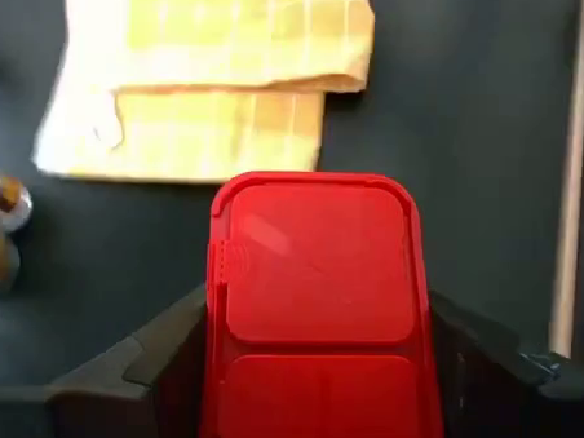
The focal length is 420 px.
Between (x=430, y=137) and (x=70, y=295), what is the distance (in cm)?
30.0

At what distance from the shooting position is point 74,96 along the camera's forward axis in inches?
13.97

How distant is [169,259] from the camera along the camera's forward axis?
0.31m

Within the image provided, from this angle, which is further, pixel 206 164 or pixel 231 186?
pixel 206 164

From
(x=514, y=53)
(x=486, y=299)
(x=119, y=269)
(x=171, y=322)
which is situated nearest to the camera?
(x=171, y=322)

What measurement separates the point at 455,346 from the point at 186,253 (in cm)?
25.8

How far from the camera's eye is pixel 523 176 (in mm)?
309

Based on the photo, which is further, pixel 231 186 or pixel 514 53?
pixel 514 53

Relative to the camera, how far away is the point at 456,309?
0.09m

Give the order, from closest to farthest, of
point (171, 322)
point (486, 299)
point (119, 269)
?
point (171, 322)
point (486, 299)
point (119, 269)

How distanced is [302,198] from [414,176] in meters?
0.24

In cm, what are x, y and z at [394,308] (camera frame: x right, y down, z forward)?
(2.0, 1.8, 8.4)

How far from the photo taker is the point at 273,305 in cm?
8.2

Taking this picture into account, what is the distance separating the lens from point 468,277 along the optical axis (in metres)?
0.29

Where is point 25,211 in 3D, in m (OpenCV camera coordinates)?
(-0.217, -0.006, 0.330)

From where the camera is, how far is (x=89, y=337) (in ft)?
0.99

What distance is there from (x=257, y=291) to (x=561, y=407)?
5.1cm

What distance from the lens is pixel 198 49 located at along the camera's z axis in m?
0.34

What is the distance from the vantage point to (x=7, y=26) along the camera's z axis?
1.285ft

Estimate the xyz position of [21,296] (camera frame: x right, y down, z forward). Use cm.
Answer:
(-21.1, 6.0, 31.4)

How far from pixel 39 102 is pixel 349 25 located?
0.903 ft

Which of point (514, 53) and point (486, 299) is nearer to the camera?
point (486, 299)

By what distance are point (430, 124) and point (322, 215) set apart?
0.875 ft
